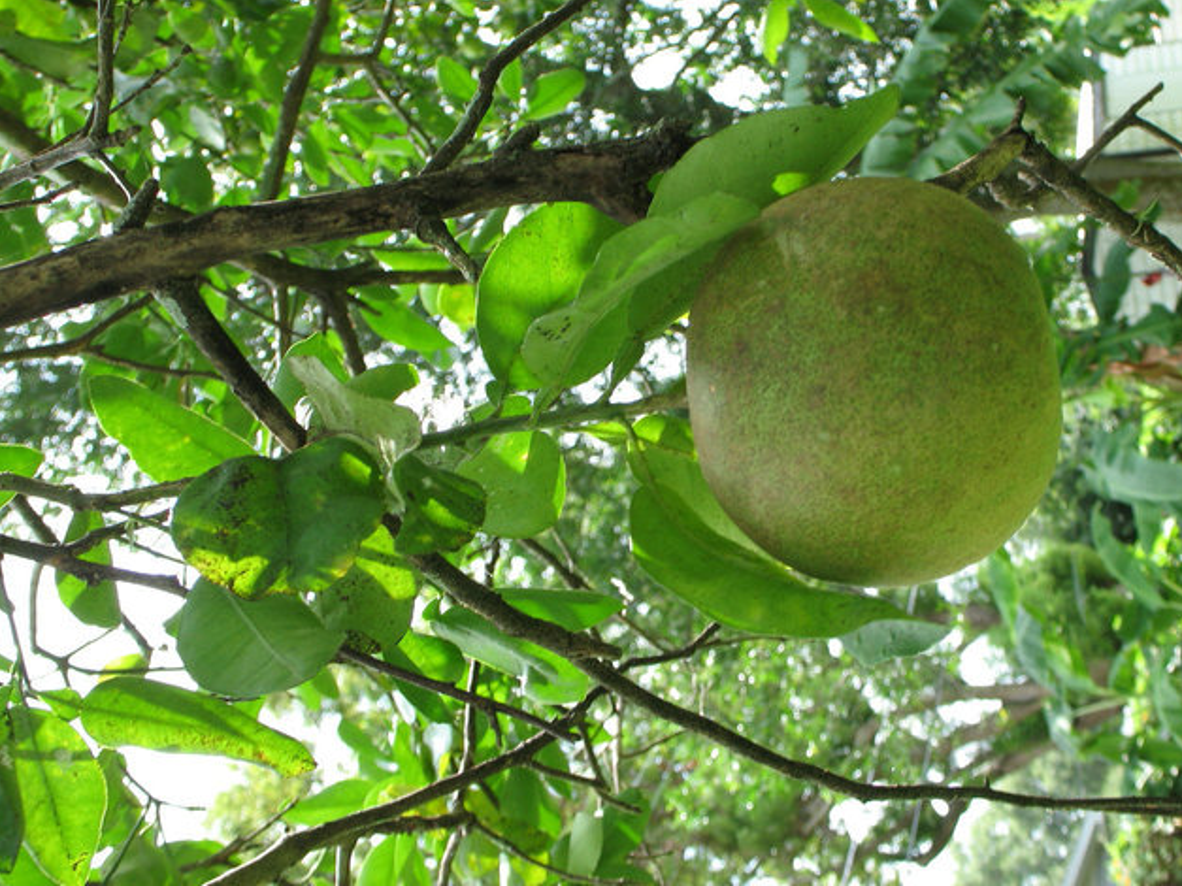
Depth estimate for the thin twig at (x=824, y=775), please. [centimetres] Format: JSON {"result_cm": 49.9}
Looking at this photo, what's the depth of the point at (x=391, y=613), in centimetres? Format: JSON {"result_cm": 48.9}
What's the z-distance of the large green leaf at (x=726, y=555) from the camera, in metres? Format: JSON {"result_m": 0.492}
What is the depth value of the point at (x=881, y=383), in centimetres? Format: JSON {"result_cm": 44.9}
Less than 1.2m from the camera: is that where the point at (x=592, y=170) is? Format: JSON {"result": true}
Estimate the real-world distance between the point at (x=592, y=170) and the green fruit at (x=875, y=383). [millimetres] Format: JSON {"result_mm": 125}
